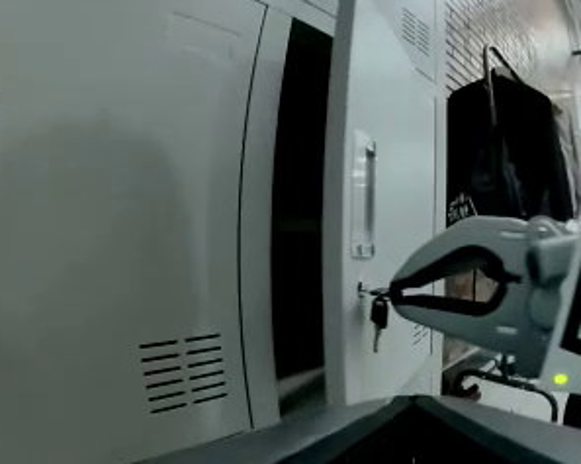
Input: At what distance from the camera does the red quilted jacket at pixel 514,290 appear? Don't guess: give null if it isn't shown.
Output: null
Input: Distance from the recessed metal handle at pixel 364,196 to the surface at 378,138? Don't guess: give null if it isn't shown.
Output: About 6.9 cm.
Input: What's the length of the vector from the surface at 341,100 to the surface at 327,210?
Output: About 8.8 cm.
Input: Say the depth of the pale grey locker door at pixel 386,116. Don't guess: give null if it isn't shown.
Output: About 28.9 cm.
